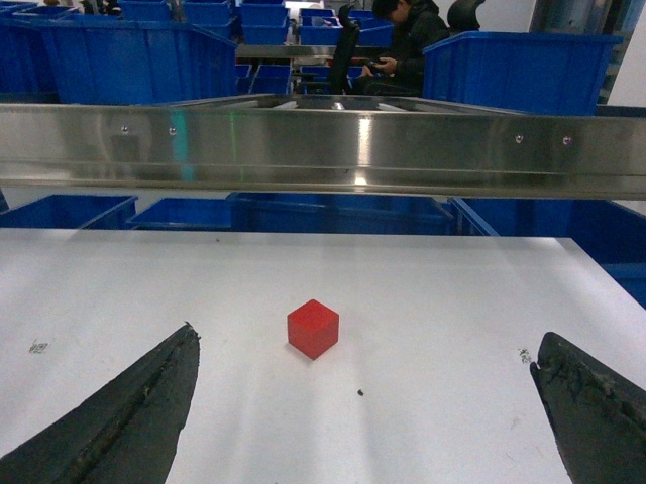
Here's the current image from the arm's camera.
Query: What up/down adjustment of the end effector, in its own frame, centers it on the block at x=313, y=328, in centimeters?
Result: 17.0 centimeters down.
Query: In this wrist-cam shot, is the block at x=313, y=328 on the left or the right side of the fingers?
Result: Left.
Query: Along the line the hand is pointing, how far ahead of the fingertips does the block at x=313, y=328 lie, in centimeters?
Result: Around 20.3 centimeters.
